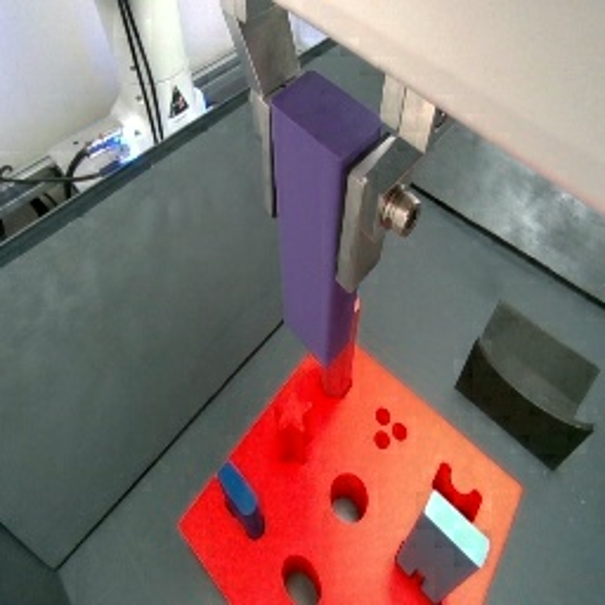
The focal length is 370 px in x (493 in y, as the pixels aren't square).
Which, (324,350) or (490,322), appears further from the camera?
(490,322)

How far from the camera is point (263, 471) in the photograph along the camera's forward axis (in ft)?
1.177

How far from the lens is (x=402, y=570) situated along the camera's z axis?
314 millimetres

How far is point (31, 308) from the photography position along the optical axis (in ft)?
1.147

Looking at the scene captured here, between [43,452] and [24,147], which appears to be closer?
[43,452]

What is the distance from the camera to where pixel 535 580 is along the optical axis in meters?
0.352

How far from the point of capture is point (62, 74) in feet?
2.384

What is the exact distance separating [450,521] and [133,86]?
1.919 feet

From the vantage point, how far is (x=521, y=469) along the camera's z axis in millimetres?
405

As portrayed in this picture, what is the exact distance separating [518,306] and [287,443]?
380 mm

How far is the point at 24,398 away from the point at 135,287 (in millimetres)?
128

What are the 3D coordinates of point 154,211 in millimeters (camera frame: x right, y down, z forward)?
(-158, -79, 416)

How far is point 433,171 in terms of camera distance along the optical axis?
2.052 ft

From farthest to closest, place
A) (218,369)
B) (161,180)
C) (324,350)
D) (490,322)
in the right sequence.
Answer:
(490,322) → (218,369) → (161,180) → (324,350)

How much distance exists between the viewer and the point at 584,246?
20.46 inches

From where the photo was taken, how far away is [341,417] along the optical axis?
0.386 m

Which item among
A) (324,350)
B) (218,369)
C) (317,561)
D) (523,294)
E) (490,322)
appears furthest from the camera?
(523,294)

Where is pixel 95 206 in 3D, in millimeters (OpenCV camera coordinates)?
(-209, -77, 384)

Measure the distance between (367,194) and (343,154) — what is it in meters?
0.012

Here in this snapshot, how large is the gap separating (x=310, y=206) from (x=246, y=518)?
0.741 ft

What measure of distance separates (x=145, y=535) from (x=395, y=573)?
0.248 metres

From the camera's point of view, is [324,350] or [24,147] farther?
[24,147]

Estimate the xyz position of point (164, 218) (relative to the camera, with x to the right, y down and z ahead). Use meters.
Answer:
(-0.149, -0.074, 0.421)
